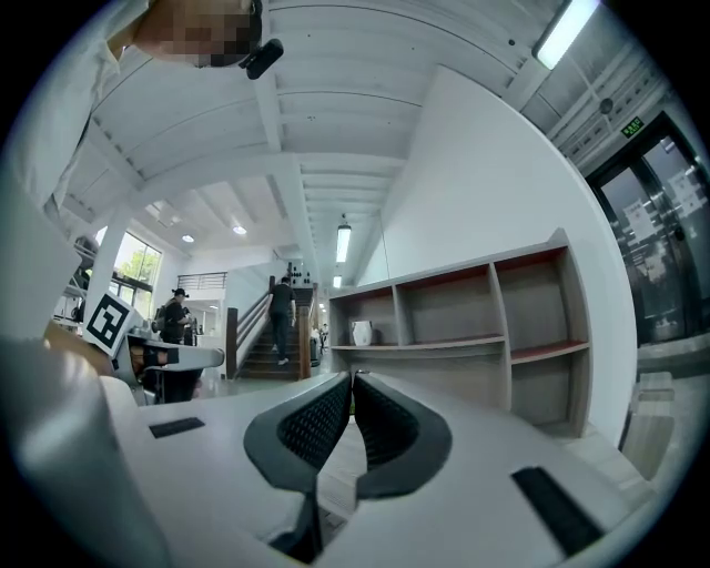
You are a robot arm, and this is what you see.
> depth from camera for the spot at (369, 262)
about 332.3 centimeters
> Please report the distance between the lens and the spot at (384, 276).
about 243.3 centimeters
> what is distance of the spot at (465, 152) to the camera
about 72.7 centimeters
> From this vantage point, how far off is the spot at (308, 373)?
about 267.7 centimeters
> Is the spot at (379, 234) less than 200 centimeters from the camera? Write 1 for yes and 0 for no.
0
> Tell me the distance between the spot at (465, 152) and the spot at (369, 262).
about 264.2 centimeters
